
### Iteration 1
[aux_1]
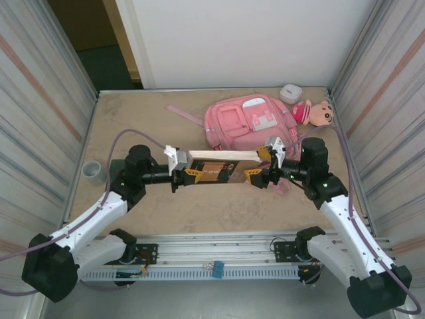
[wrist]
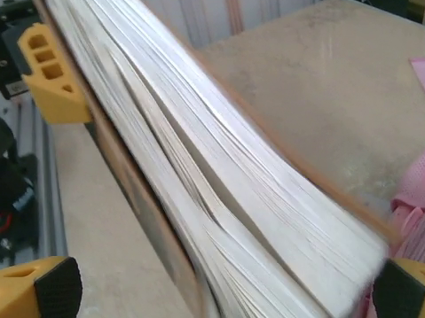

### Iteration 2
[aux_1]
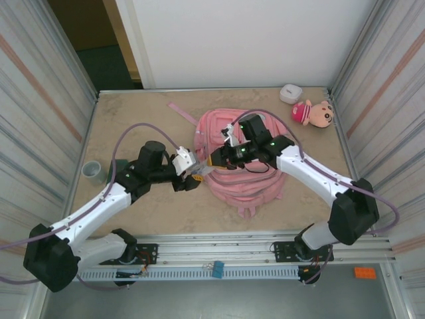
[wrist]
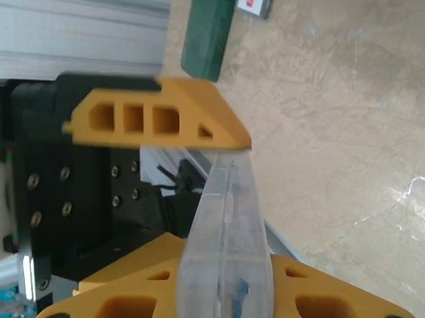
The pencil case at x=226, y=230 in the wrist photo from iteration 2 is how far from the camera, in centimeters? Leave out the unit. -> 7.6
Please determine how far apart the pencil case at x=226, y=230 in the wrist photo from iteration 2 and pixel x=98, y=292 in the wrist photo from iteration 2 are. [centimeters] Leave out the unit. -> 2.9
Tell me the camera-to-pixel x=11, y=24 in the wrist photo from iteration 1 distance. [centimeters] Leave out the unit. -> 20.5
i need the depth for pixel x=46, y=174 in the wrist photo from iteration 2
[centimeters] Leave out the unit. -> 14.1
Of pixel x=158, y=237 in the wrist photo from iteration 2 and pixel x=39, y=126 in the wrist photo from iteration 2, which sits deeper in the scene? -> pixel x=158, y=237 in the wrist photo from iteration 2
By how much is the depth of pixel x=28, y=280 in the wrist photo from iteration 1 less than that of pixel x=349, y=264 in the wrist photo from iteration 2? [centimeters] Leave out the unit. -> 22.7
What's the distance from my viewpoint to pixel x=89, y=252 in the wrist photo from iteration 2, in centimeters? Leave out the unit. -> 16.1
